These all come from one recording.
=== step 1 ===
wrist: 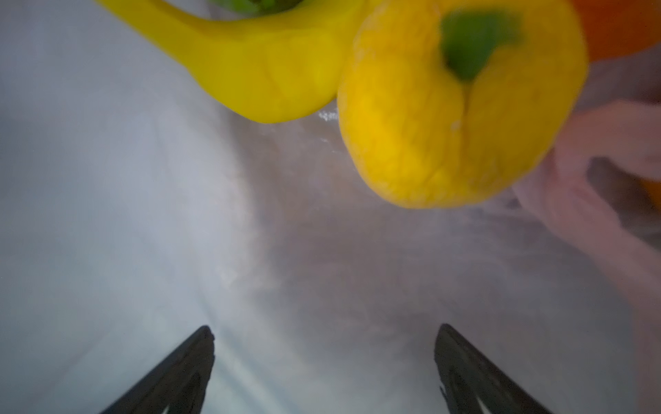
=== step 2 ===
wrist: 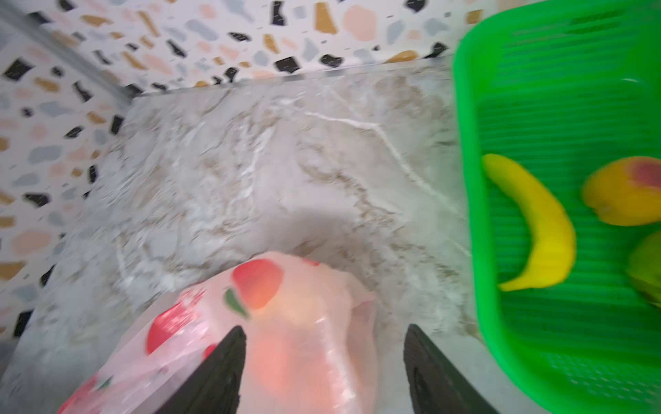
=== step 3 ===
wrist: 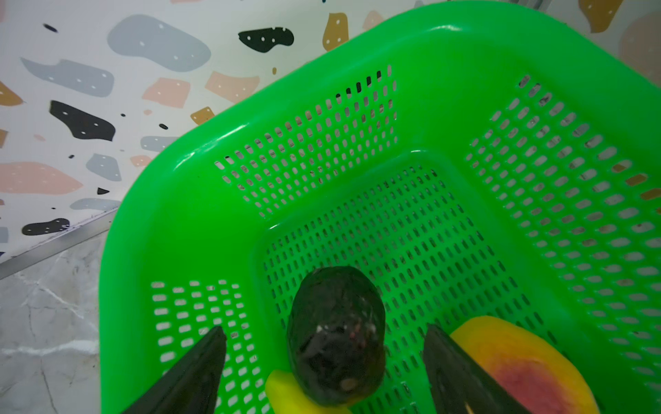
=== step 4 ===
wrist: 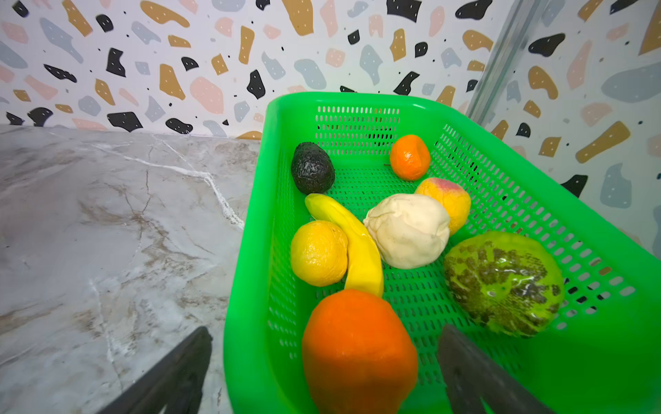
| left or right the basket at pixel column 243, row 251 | Left |
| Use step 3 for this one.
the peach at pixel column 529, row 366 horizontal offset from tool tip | Right: 0.093 m |
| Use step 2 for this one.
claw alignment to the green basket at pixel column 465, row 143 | Right: 0.145 m, up: 0.034 m |
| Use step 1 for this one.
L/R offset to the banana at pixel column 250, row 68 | Left: 0.025 m |
